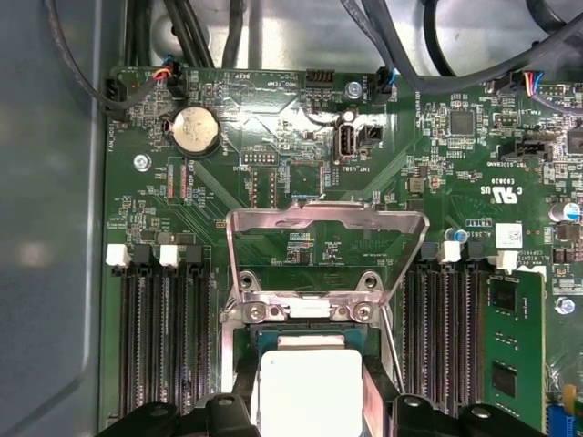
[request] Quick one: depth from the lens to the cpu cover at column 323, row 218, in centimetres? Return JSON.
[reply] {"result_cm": 16}
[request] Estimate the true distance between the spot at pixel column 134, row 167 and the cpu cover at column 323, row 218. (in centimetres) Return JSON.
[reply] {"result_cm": 9}
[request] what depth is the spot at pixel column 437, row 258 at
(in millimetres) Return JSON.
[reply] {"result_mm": 153}
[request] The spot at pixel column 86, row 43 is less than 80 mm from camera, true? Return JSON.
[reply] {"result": false}
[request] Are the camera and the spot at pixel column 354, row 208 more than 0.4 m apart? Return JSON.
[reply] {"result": false}
